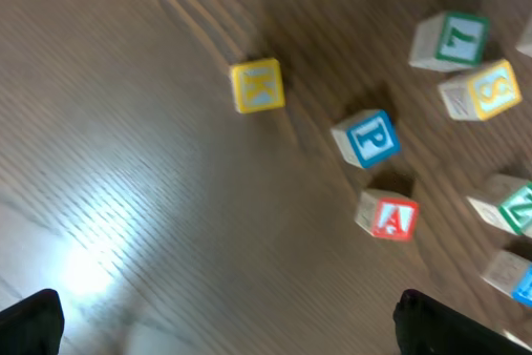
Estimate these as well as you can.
- Scanning the photo bottom row first and moving up, which gets encountered earlier, the blue-faced cube at (364, 134) or the yellow cube at (255, 75)?
- the blue-faced cube
- Quick one: tapping the blue-faced cube at (364, 134) to move it farther from the yellow cube at (255, 75). left or right side, as seen in the image?
- left
- If the blue-faced cube at (364, 134) started tipping sideways toward the wooden cube at (450, 35), which side of the blue-faced cube at (364, 134), right or left as the camera sees it, would need a brace?
- right
- Suppose the wooden cube at (450, 35) slid a tiny bit left within the picture. Would its on-screen distance from the yellow cube at (255, 75) grow?
- no
